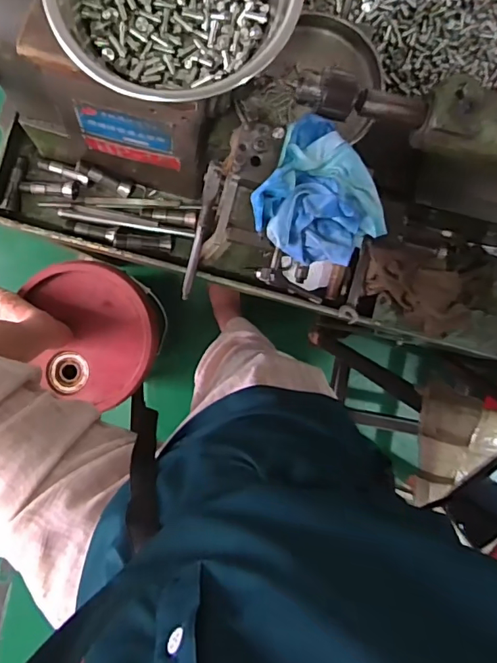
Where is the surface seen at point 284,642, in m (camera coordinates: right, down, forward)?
(0.013, 0.129, 0.227)

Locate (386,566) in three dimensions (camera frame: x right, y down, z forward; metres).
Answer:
(0.063, 0.109, 0.257)

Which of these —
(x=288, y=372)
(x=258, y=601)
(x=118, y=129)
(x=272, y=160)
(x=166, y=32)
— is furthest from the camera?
(x=288, y=372)

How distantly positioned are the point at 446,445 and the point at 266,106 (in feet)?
1.60

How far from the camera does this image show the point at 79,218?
605 millimetres

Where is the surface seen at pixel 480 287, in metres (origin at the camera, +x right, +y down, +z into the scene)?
(0.289, -0.062, 0.645)

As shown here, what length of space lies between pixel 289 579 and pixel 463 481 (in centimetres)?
50.7

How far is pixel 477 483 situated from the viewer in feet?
2.30

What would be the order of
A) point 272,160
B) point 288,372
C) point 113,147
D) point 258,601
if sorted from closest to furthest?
1. point 258,601
2. point 272,160
3. point 113,147
4. point 288,372

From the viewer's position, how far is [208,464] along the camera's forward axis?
423 millimetres

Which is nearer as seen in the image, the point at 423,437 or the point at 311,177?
the point at 311,177

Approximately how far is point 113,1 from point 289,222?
0.22 metres

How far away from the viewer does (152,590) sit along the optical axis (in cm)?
29.0

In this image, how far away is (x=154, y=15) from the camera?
12.69 inches

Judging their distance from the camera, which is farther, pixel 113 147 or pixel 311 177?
pixel 113 147

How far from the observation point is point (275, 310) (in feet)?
4.56

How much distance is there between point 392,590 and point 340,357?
3.151ft

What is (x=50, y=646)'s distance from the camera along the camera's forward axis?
326 mm

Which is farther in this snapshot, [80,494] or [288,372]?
[288,372]

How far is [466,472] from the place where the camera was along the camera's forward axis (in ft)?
2.26

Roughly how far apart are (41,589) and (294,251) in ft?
1.35

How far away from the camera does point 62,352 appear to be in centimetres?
94.9

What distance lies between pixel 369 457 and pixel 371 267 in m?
0.25
